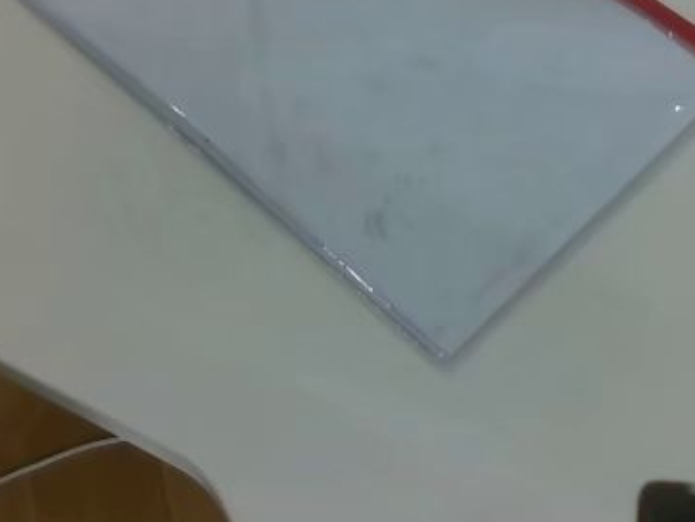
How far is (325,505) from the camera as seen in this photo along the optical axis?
0.476 meters

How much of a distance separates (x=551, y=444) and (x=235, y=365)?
0.139 meters

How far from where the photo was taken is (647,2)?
1.976 ft

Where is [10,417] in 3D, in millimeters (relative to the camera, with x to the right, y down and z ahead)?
(-368, 171, 1311)

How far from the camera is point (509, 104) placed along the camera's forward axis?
571 mm

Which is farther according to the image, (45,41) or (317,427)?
(45,41)

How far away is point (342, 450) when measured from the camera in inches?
19.17

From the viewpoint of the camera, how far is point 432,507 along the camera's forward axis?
0.476 metres

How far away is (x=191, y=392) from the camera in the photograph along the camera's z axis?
0.498 m

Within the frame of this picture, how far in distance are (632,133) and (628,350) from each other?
0.384 feet

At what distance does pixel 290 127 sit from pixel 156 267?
0.095 meters

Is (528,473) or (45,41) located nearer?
(528,473)

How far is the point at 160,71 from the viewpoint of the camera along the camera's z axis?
0.575m

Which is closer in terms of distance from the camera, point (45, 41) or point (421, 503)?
point (421, 503)

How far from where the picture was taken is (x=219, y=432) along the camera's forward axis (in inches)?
19.28

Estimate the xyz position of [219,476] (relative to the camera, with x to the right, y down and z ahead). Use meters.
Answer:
(-0.052, 0.088, 0.481)

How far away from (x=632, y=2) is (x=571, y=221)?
140 mm

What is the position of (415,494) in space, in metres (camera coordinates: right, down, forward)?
(0.028, 0.095, 0.478)

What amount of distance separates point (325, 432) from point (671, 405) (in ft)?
0.488

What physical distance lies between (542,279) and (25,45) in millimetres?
277

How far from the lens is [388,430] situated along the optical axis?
19.34 inches
